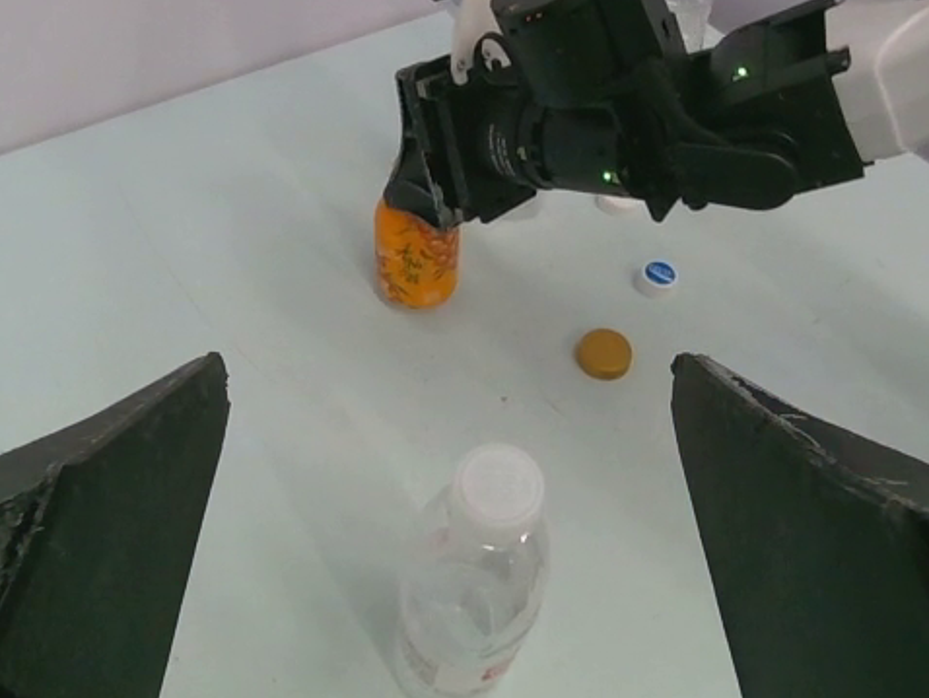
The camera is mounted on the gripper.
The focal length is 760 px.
If the arm's fingers were set just wide enough for the white cap at [496, 498], would they be too wide for the small orange bottle at [418, 255]?
Answer:
No
Would recording the width of the small orange bottle at [418, 255] in place of the width of the white cap at [496, 498] overestimate or underestimate the true width of the white cap at [496, 498]?
Answer:
Overestimate
If the camera's view of one object were obstructed by the other after lining them up, which would be doing the obstructing, the small orange bottle at [418, 255] or the white cap at [496, 498]?
Answer:
The white cap
